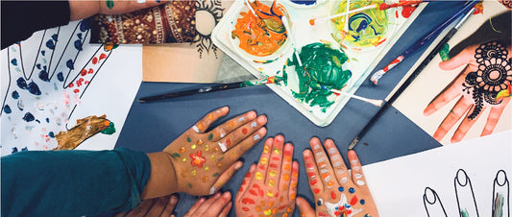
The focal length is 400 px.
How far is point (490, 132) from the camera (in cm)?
50.9
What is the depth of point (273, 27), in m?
0.523
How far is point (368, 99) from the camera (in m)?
0.509
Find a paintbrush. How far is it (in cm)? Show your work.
Location: (211, 89)
Edges: (138, 101), (282, 78)
Apparent size = sqrt((282 - 138)^2 + (101 - 78)^2) = 146 px
True size ≈ 19.0 cm
Depth = focal length * true size / apparent size = 400 * 19.0 / 146 = 52.1 cm
